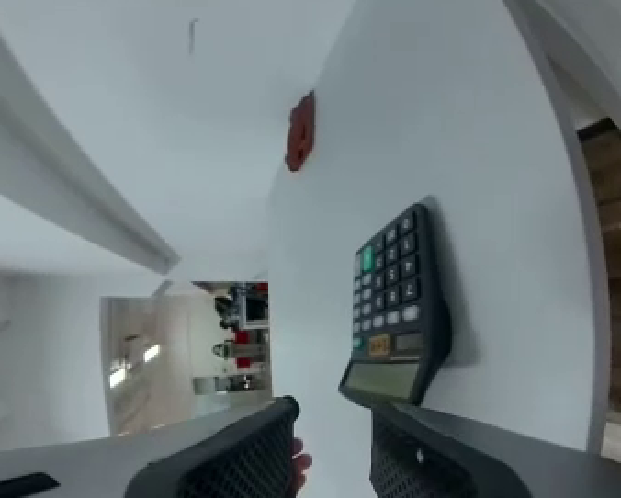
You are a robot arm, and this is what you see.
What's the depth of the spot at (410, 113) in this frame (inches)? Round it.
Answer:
8 in, roughly.
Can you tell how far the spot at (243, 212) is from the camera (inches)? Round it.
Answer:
Estimated at 44 in.
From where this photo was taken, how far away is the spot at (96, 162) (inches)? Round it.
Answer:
That's 24 in.
